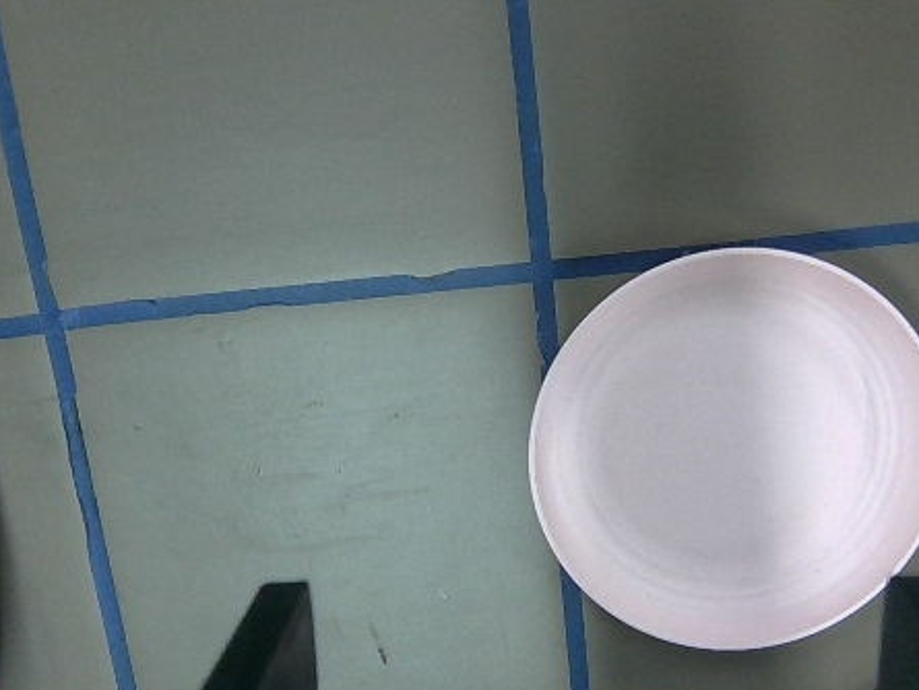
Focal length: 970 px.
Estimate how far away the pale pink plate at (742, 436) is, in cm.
47.9
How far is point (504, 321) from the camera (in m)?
0.469
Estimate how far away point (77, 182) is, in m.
0.453
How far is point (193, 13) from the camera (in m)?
0.436
